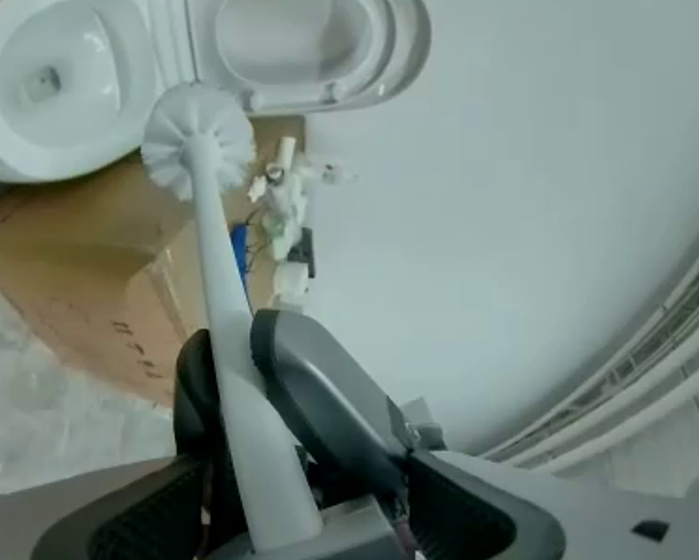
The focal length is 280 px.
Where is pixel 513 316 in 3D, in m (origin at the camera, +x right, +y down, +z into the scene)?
(0.849, 0.172, 1.381)

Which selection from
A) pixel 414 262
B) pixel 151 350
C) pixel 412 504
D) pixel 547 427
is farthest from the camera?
pixel 547 427

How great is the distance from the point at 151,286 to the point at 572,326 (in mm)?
1862

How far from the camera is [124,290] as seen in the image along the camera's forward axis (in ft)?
1.12

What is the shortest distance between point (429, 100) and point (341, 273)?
2.429ft

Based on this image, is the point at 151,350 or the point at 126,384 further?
the point at 126,384

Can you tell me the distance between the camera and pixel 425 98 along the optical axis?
2.761ft

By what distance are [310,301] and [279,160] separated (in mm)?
768

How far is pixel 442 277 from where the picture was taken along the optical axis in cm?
124.7

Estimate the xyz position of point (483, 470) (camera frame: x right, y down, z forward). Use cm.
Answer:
(3.8, 5.0, 6.5)

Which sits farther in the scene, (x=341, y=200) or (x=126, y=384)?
(x=341, y=200)

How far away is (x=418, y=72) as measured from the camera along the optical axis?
0.62 metres

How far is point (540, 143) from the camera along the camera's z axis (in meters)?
0.89

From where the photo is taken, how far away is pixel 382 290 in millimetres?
1301

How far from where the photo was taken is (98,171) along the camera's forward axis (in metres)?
0.47

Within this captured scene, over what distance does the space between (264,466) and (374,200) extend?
103.9 centimetres

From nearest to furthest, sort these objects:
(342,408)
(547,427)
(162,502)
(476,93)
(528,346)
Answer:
(162,502) → (342,408) → (476,93) → (528,346) → (547,427)

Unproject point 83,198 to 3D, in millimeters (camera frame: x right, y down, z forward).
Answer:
(-490, -172, 396)

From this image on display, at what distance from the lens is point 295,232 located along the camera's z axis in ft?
3.03

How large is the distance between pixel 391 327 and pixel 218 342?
1.39 meters

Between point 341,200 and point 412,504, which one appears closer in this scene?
point 412,504

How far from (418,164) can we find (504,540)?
1056 mm

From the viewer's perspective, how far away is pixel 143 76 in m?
0.48
